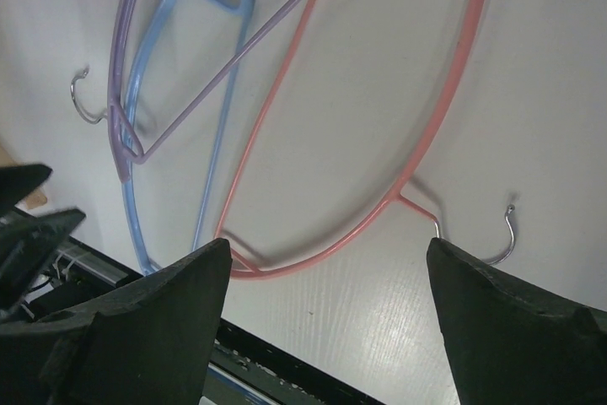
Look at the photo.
1. Is the gap between the fingertips and the curved metal hook @ 509,208 smaller than 0.06 metres?
(A) Yes (B) No
B
